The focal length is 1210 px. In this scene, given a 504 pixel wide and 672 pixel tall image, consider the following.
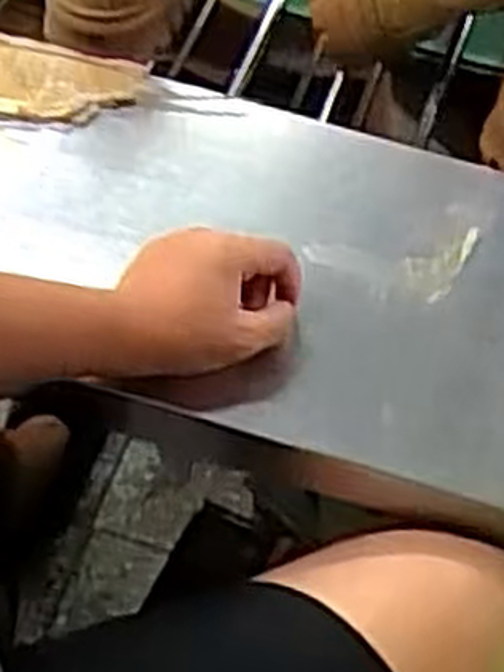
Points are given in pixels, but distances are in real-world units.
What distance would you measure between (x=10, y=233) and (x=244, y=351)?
0.608 ft

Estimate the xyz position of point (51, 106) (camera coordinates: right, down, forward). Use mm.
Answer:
(-134, -155, 817)

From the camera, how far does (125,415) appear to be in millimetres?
714

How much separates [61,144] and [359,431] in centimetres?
27.2

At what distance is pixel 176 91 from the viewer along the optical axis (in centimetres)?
82.7

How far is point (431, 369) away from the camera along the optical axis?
731 mm

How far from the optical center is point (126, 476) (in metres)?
1.493

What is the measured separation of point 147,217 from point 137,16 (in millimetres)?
183

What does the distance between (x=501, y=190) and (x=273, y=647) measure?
0.326 m

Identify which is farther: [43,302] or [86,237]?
[86,237]

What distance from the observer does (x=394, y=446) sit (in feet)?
2.462

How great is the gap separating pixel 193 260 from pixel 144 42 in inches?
10.45

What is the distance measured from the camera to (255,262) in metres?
0.697

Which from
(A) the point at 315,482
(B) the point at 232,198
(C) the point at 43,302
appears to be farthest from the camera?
(B) the point at 232,198

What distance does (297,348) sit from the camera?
0.728 metres

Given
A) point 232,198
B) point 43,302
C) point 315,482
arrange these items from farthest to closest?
point 232,198
point 315,482
point 43,302

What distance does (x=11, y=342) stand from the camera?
58.1cm

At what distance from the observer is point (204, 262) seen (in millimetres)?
691

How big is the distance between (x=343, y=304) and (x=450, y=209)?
104 mm

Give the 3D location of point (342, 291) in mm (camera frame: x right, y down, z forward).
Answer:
(56, -28, 755)

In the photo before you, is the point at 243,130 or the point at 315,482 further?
the point at 243,130

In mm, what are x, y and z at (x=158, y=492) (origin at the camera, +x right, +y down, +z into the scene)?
(-110, 185, 1485)
